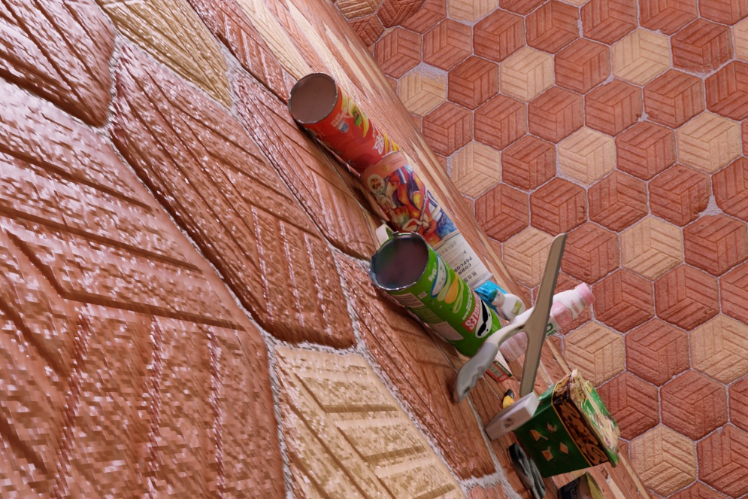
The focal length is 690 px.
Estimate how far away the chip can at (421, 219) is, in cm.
93.3
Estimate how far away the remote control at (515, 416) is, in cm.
83.1
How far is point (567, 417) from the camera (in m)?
0.885
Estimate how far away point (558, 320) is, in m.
1.234
